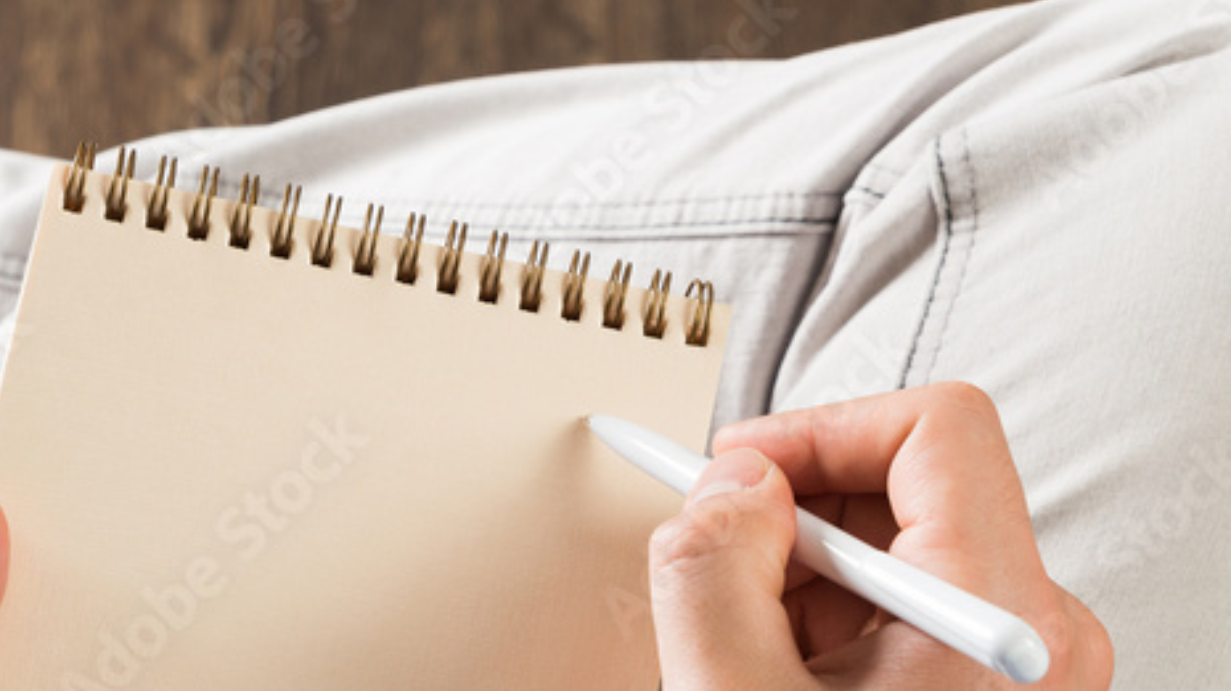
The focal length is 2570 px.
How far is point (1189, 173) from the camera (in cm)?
62.9
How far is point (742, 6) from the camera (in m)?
1.05
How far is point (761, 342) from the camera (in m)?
0.67
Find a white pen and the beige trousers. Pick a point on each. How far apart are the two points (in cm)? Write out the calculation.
White pen: at (859, 565), depth ≈ 47.6 cm
Beige trousers: at (888, 239), depth ≈ 65.5 cm
Offset across the image ≈ 9.0 cm
Depth offset = 65.5 - 47.6 = 17.9 cm
Straight-line distance = √(offset across the image² + depth offset²) = √(9.0² + 17.9²) = 20.0 cm
